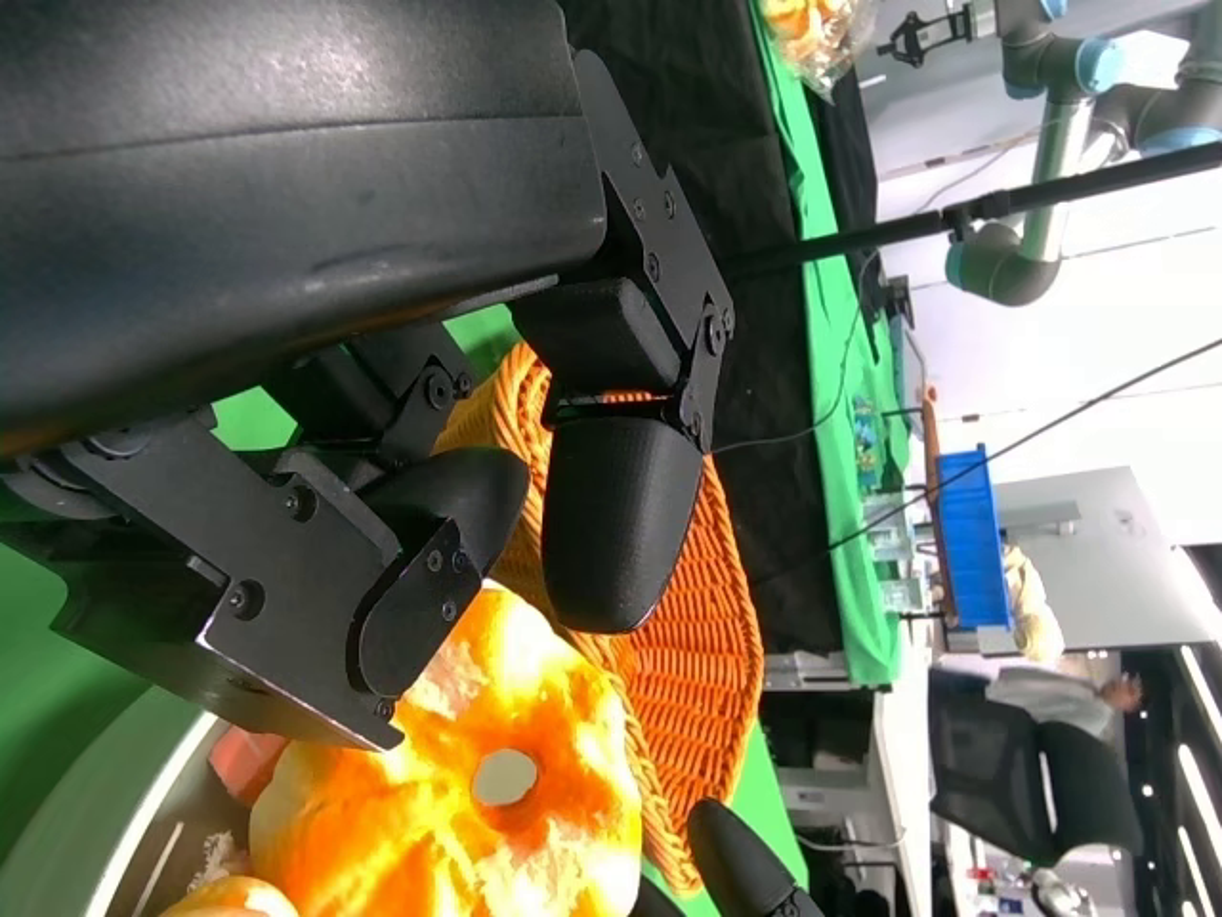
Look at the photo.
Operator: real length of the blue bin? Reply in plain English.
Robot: At its longest, the blue bin measures roughly 25.7 centimeters.
